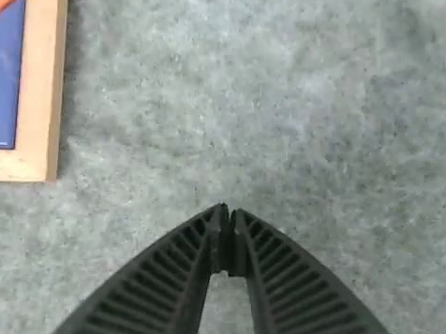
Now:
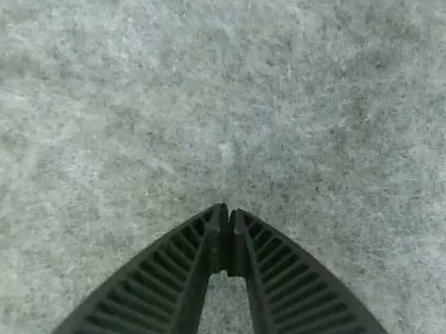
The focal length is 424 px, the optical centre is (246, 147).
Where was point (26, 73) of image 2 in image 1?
[111, 137]
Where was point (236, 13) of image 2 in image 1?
[306, 108]
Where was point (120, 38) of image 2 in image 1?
[198, 116]
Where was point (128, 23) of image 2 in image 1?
[208, 104]
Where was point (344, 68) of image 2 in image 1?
[398, 173]
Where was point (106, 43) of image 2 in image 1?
[184, 118]
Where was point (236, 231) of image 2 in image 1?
on the gripper
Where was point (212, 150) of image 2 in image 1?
hidden
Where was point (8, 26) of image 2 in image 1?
[102, 91]
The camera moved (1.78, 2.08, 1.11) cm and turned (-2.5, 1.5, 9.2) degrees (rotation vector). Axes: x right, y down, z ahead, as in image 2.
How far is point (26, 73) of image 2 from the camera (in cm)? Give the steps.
Match in image 1: (111, 137)
Lens distortion: small
Without the rotation = (111, 137) rotated by (2.5, -1.5, -9.2) degrees = (97, 141)
Shift in x = 97 − 26 = 71 px
Pixels from centre = 97 − 246 = -149 px
Depth = (focal length × move right − pixels from centre × move ahead) ÷ shift = (424 × 1.78 − (-149) × 1.11) ÷ 71 = (754.72 − (-165.39)) ÷ 71 = 920.11 ÷ 71 = 13.0 cm
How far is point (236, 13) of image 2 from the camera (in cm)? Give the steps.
Match in image 1: (306, 108)
Lens distortion: small
Without the rotation = (306, 108) rotated by (2.5, -1.5, -9.2) degrees = (287, 81)
Shift in y = 81 − 13 = 68 px
Pixels from centre = 81 − 147 = -66 px
Depth = (focal length × move down − pixels from centre × move ahead) ÷ shift = (424 × 2.08 − (-66) × 1.11) ÷ 68 = (881.92 − (-73.26)) ÷ 68 = 955.18 ÷ 68 = 14.0 cm
